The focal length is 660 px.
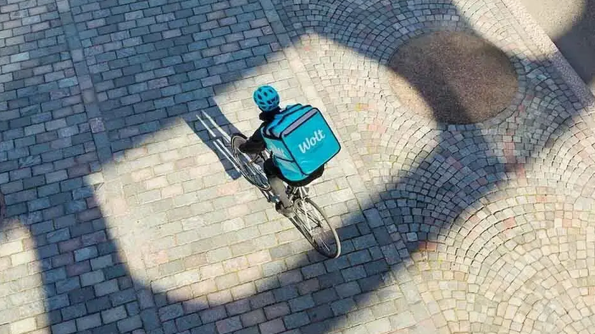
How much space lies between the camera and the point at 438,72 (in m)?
10.1

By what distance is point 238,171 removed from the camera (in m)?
8.87

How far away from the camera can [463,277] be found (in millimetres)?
8187

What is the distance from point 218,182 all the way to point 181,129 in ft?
3.34

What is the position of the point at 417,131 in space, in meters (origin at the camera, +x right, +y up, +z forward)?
(1.70, 0.51, 9.42)

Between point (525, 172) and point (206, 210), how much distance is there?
4.35m

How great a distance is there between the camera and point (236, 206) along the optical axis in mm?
8600

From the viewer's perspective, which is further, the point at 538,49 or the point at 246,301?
the point at 538,49

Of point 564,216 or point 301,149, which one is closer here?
point 301,149

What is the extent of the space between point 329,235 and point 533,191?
2.88m

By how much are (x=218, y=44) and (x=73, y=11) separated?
237 cm

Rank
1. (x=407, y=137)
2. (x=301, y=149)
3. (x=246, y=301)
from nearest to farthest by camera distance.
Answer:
(x=301, y=149) → (x=246, y=301) → (x=407, y=137)

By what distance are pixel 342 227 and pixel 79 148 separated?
3.71 meters

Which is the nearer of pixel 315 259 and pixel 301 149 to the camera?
pixel 301 149

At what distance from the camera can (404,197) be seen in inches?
345

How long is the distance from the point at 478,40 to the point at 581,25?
1.84m

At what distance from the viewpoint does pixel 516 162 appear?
30.1ft

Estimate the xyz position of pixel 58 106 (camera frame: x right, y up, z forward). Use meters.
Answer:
(-3.37, 0.85, 9.27)

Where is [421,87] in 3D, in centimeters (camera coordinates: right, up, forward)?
(185, 118, 986)

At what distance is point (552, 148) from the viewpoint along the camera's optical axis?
9376mm

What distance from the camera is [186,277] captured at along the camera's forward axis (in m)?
8.04

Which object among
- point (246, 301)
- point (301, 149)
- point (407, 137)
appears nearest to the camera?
point (301, 149)

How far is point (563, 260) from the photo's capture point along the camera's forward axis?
8.39 meters
